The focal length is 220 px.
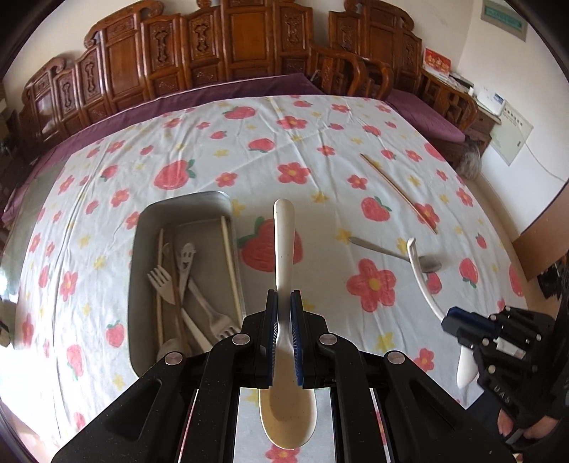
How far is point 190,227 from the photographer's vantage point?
0.282 m

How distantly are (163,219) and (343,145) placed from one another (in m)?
0.355

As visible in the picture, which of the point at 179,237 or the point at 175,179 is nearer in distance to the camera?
the point at 179,237

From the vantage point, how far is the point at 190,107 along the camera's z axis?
0.729m

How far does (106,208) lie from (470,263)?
2.140ft

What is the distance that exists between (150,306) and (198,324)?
62 mm

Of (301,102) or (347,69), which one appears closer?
(301,102)

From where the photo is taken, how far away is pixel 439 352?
0.669ft

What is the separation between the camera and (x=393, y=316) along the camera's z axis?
9.15 inches

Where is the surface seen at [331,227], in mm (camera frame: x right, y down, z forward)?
(65, -21, 295)

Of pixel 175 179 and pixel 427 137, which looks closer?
pixel 175 179

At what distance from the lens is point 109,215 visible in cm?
29.2

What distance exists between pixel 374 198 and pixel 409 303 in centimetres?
17.4

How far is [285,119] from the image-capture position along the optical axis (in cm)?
44.7

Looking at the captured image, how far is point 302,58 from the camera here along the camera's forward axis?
882 millimetres

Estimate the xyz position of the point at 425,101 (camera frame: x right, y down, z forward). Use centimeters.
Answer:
(95.1, -95.2, 101.7)

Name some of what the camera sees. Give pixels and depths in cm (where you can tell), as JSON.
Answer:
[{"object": "metal tray", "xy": [142, 221], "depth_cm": 22.7}, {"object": "cream rice paddle", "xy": [283, 249]}]

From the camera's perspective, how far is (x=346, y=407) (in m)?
0.046
